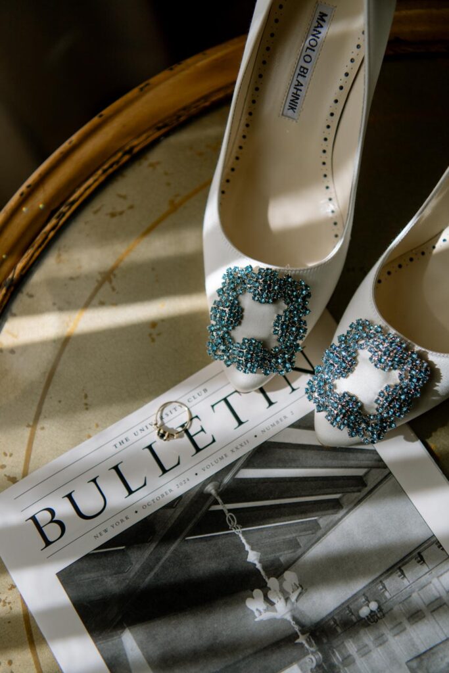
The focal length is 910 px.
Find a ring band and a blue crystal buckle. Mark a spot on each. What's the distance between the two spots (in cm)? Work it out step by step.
Ring band: at (170, 430), depth ≈ 47.4 cm
Blue crystal buckle: at (386, 397), depth ≈ 43.9 cm
Gap across the image ≈ 10.8 cm
Depth gap = 47.4 − 43.9 = 3.5 cm
Straight-line distance = √(gap across the image² + depth gap²) = √(10.8² + 3.5²) = 11.4 cm
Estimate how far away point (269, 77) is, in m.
0.497
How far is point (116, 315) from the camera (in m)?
0.491
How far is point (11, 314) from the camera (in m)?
0.490
